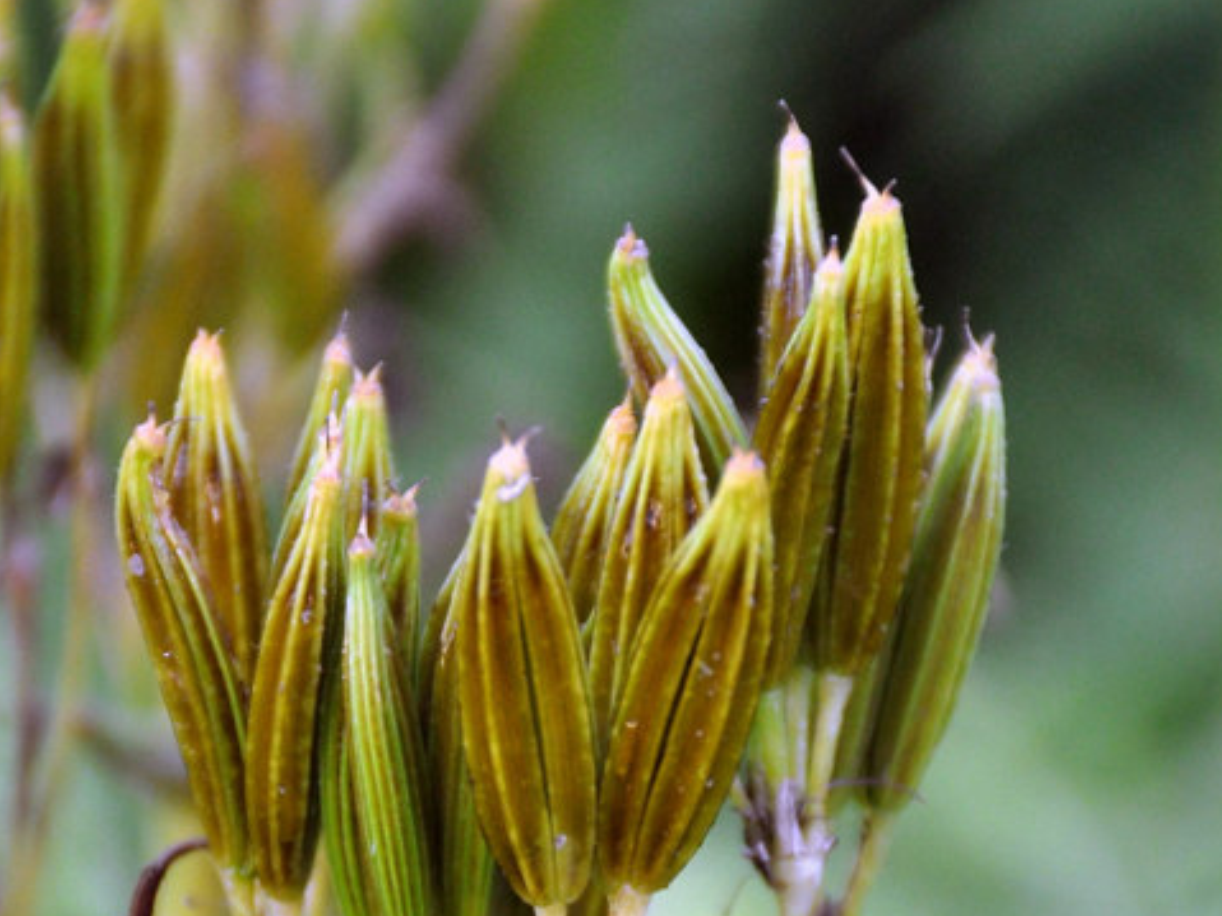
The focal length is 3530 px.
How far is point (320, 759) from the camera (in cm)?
12.8
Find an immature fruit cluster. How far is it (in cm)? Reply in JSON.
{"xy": [577, 611], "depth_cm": 12.8}
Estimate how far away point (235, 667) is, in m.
0.129
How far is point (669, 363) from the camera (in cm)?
12.5
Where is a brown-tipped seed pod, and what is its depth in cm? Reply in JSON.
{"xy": [873, 445], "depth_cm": 12.6}
